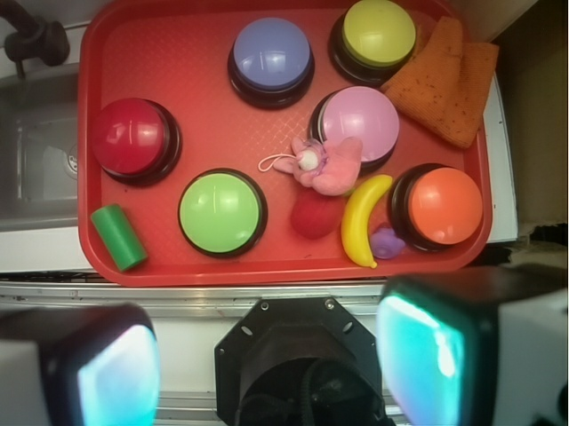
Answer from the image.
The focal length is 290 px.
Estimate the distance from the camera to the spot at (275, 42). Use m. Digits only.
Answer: 0.263
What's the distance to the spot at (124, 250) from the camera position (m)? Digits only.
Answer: 0.264
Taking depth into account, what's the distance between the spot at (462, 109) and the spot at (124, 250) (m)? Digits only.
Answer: 0.355
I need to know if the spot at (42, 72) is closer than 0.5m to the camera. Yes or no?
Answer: Yes
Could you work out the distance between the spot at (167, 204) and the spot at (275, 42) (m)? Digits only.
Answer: 0.184
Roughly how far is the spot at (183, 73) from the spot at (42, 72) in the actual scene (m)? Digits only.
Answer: 0.159
